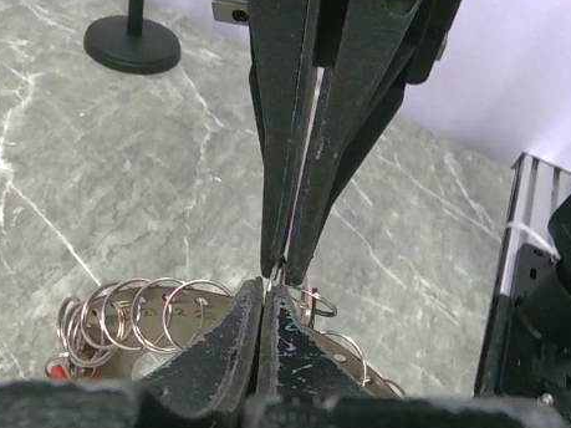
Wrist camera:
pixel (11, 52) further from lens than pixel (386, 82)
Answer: Yes.
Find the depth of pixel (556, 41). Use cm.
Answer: 61.4
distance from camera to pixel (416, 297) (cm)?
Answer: 47.2
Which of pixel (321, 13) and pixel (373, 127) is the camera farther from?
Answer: pixel (373, 127)
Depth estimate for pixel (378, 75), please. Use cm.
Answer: 13.0
